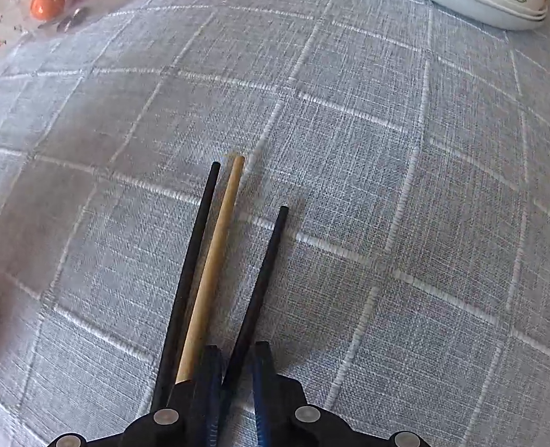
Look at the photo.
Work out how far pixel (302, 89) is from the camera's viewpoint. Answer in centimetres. 15.9 centimetres
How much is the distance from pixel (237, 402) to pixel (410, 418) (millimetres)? 73 millimetres
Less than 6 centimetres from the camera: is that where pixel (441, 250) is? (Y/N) N
